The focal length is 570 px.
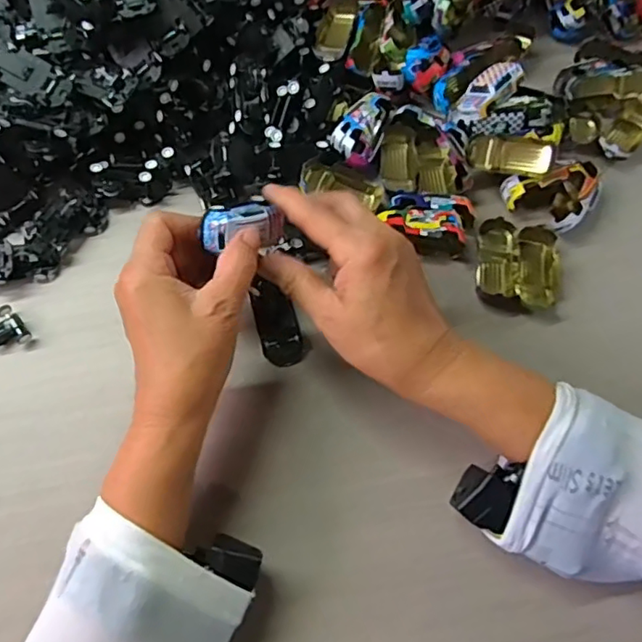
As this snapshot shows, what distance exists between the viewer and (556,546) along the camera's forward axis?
0.34m

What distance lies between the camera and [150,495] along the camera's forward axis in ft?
0.96

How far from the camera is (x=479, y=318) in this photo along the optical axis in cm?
42.9

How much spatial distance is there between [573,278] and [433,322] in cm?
16.4

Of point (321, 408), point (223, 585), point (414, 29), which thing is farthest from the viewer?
point (414, 29)

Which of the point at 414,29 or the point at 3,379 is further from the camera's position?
the point at 414,29

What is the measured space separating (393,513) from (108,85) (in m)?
0.34

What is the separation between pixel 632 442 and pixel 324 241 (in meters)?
0.20

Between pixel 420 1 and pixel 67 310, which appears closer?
pixel 67 310

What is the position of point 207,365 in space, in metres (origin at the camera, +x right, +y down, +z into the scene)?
(-0.062, 0.023, 0.307)

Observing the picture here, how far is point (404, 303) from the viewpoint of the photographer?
32.7cm

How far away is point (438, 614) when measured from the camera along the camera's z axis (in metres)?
0.36

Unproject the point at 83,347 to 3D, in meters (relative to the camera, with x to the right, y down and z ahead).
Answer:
(-0.168, 0.018, 0.390)

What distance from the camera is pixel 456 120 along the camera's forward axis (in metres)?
0.46

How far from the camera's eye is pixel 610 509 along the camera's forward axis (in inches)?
12.96

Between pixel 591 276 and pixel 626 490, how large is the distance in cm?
17.8

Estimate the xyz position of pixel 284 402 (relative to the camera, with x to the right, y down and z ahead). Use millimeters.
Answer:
(-26, 54, 395)

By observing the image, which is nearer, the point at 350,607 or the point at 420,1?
the point at 350,607

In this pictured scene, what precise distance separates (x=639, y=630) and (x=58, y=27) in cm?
51.7

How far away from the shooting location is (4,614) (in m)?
0.33

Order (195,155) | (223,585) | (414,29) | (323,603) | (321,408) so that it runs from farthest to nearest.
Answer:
(414,29) → (195,155) → (321,408) → (323,603) → (223,585)

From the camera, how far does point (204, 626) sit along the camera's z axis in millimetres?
302

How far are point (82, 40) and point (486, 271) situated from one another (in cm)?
33.4
